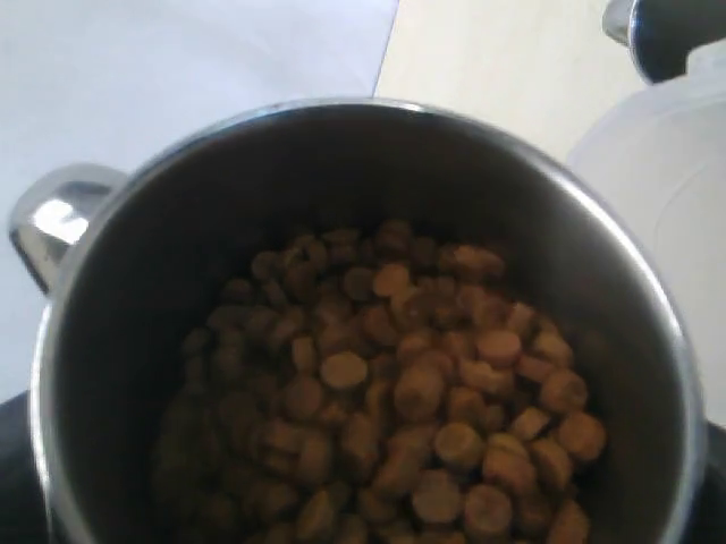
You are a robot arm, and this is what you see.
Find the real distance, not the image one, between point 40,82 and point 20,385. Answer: 0.244 m
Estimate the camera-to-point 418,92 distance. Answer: 0.528 m
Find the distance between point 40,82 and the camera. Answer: 0.407 m
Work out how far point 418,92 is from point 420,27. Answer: 0.065 m
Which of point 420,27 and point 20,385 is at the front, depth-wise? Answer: point 20,385
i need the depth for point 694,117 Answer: 0.287 m
